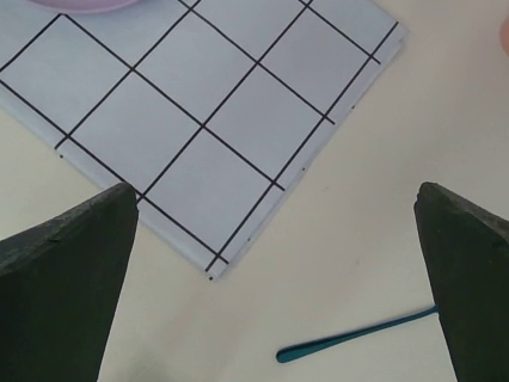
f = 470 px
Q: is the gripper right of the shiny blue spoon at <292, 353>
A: No.
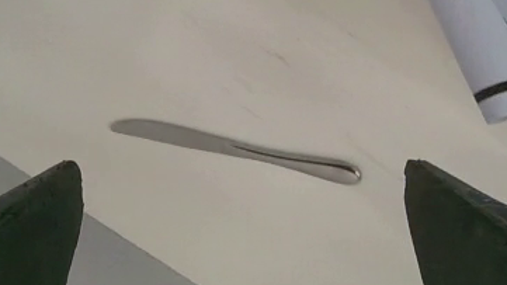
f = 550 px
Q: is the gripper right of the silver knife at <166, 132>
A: Yes.
